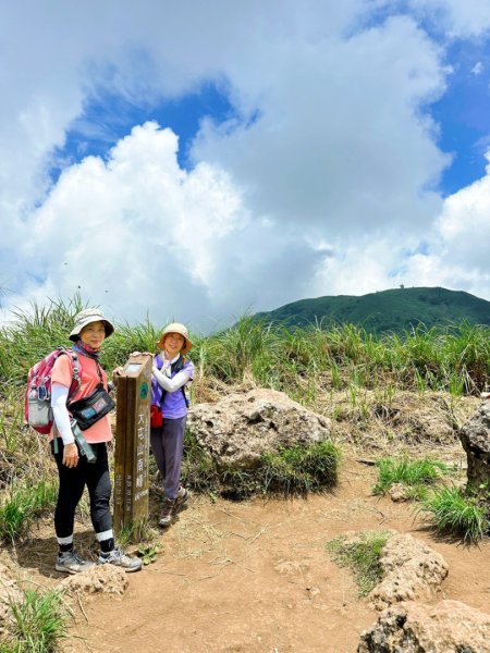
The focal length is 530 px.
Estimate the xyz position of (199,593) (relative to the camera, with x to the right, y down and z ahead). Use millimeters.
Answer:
(-327, 1933, 3805)

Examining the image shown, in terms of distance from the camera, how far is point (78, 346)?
416 centimetres

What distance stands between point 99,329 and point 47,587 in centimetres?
196

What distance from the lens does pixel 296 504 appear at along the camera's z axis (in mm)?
5355

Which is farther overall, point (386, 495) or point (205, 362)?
point (205, 362)

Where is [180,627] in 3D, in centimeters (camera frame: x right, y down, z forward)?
(-41, 190, 333)

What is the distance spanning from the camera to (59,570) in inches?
164

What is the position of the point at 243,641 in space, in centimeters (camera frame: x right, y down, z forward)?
(-1, 188, 314)

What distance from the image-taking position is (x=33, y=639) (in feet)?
9.53

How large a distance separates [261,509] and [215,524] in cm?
51

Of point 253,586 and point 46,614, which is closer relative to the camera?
point 46,614

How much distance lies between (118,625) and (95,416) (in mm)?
1438

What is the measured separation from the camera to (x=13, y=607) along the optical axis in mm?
2906

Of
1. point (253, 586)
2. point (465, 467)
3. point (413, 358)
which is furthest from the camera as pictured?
point (413, 358)

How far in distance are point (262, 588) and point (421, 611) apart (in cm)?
161

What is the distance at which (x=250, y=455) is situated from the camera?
18.0 ft

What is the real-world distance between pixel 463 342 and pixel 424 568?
231 inches

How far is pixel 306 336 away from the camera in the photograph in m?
9.40

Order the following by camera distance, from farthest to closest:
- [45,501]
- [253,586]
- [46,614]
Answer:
[45,501]
[253,586]
[46,614]

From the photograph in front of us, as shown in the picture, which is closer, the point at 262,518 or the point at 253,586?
the point at 253,586

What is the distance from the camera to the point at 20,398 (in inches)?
271

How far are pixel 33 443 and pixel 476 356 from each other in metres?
6.76

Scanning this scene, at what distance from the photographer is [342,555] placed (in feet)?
13.7
